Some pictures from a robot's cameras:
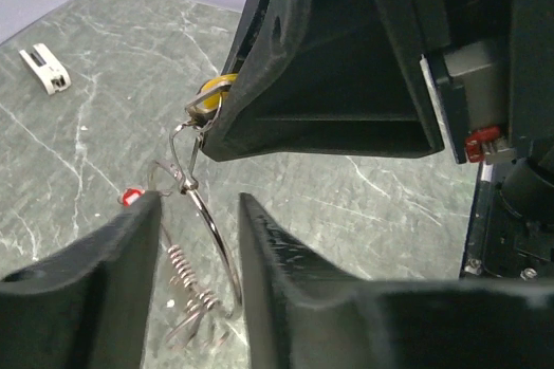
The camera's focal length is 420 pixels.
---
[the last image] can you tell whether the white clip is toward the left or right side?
Left

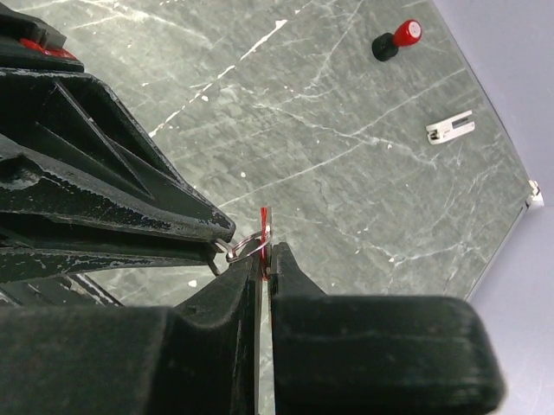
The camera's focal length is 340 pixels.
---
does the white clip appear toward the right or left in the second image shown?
Right

